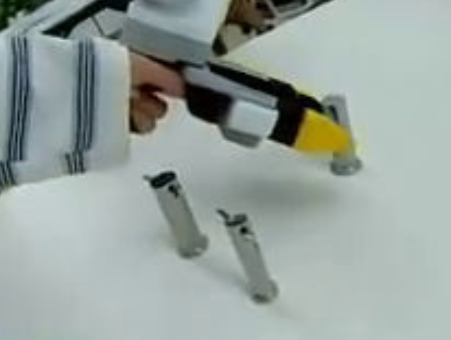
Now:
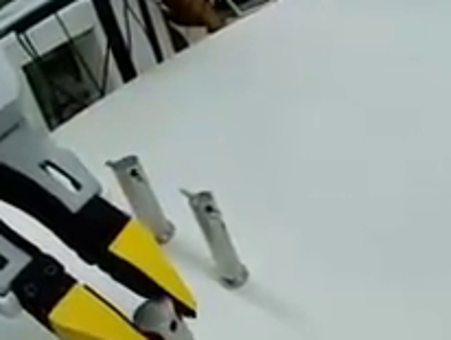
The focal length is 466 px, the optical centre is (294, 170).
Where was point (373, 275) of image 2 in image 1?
[393, 296]
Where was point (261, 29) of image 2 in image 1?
[295, 41]
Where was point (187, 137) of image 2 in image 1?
[220, 148]
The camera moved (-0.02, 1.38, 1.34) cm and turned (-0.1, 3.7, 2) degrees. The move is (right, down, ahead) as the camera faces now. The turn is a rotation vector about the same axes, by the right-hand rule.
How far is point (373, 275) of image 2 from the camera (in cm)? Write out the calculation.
In image 1: (393, 296)
Lens distortion: too large to triangulate
Depth by eye ≈ 25.7 cm
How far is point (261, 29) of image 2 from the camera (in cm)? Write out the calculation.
In image 1: (295, 41)
Lens distortion: too large to triangulate
Depth by eye ≈ 72.0 cm
